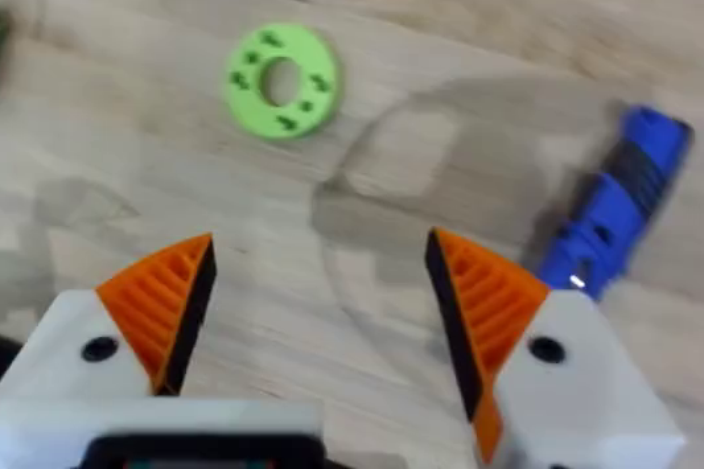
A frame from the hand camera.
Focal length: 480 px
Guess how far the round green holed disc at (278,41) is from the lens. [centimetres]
About 37.4 centimetres.
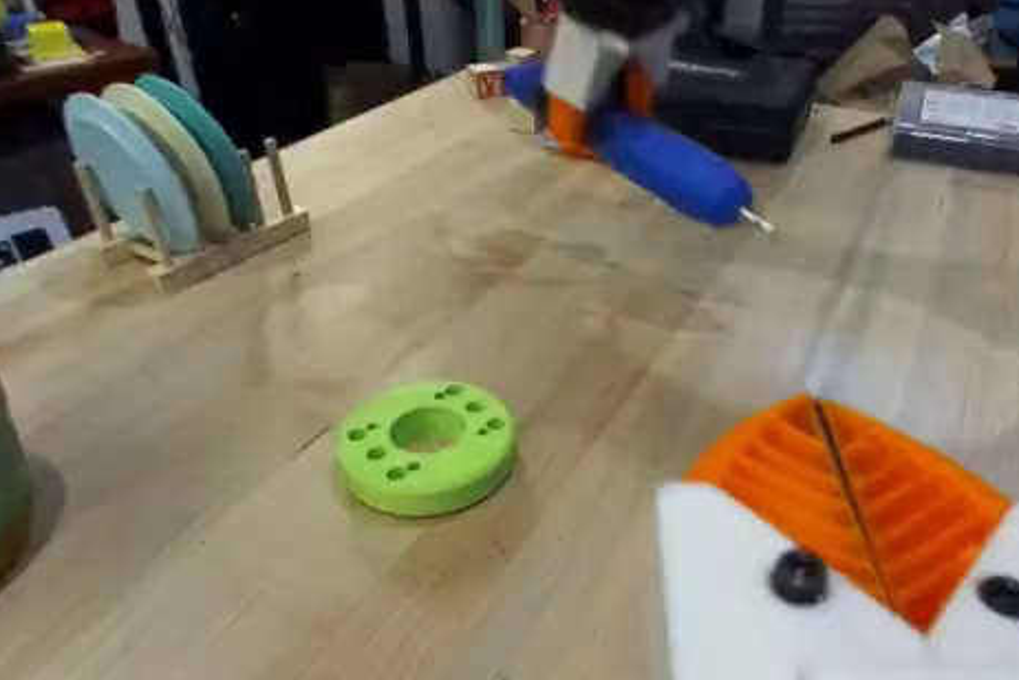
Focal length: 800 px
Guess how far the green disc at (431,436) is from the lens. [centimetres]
About 42.6 centimetres.
